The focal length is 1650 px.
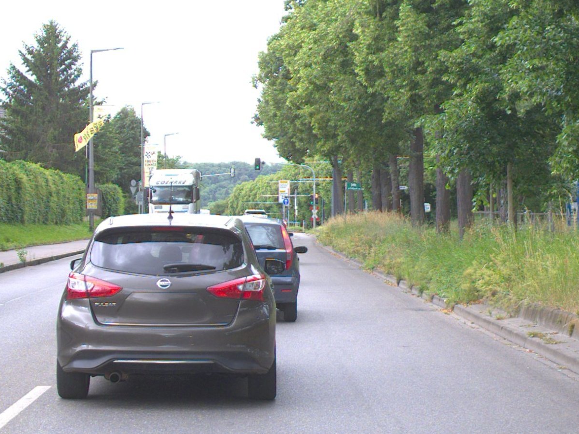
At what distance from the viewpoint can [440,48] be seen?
3964cm

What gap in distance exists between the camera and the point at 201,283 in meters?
12.6

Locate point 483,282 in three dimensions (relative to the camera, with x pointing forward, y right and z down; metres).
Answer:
(26.19, 3.08, 1.03)

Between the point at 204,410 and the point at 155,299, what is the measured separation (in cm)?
102

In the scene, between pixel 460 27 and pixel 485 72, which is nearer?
pixel 485 72

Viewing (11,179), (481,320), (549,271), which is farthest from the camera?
(11,179)

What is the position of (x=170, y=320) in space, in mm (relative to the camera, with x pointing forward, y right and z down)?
(12514, -904, 784)

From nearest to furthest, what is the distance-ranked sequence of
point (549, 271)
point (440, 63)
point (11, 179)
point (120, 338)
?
point (120, 338) < point (549, 271) < point (440, 63) < point (11, 179)

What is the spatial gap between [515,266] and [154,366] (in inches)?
508

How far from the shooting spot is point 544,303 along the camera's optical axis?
71.8 feet

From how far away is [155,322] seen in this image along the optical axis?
41.1 ft

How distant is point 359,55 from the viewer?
50702mm

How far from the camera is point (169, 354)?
1242cm

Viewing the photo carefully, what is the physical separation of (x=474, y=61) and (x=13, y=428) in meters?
23.3

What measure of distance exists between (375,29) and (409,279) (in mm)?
9685

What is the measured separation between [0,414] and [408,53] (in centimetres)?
2852

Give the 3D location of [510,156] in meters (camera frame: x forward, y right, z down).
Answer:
(33.15, 4.45, -1.21)

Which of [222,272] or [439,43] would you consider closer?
[222,272]

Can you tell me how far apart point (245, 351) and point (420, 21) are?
2742cm

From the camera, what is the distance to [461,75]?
1574 inches

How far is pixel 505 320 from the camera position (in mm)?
22823

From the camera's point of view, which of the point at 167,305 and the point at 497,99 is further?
the point at 497,99

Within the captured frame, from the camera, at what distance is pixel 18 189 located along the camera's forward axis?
7454cm
